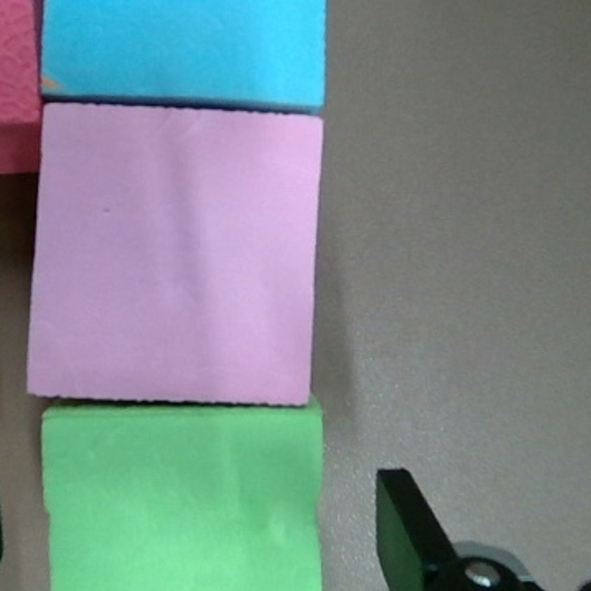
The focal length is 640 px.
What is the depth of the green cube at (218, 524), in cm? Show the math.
Real span: about 5.5 cm
Endpoints: (51, 526), (317, 523)
Span in the image = sqrt((317 - 51)^2 + (526 - 523)^2) = 266 px
Distance = focal length * real span / span in the image = 640 * 5.5 / 266 = 13.2 cm
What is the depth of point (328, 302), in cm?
19.4
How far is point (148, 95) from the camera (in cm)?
13.5
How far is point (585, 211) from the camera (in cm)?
19.8
